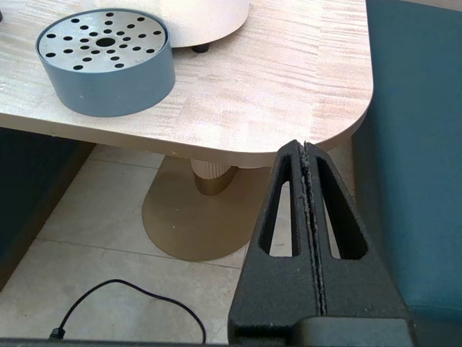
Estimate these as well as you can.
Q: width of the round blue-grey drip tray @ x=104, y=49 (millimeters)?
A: 111 millimeters
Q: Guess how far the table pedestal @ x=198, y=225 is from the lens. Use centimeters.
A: 109.3 centimeters
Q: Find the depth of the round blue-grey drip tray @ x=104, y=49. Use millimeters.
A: 316 millimeters
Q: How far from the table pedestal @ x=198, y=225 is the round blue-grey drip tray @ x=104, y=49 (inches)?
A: 32.8 inches
